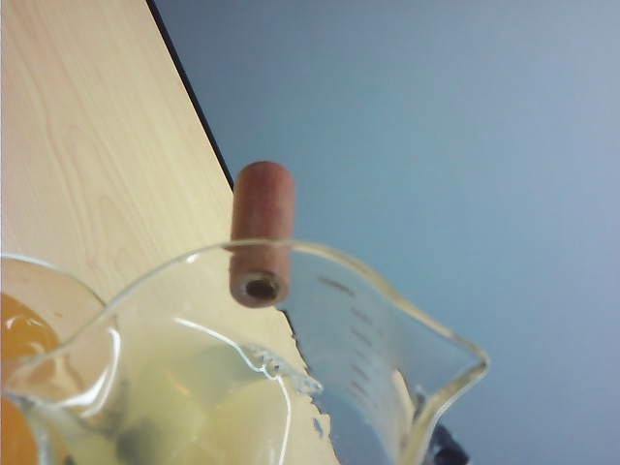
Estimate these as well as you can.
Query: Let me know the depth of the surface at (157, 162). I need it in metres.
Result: 0.46 metres
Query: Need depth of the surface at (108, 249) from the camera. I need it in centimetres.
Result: 37 centimetres
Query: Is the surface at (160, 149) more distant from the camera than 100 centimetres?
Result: no
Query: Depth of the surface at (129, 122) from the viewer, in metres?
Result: 0.45 metres
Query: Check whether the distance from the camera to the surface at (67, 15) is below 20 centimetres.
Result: no
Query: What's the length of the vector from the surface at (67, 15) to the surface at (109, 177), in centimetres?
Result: 17 centimetres
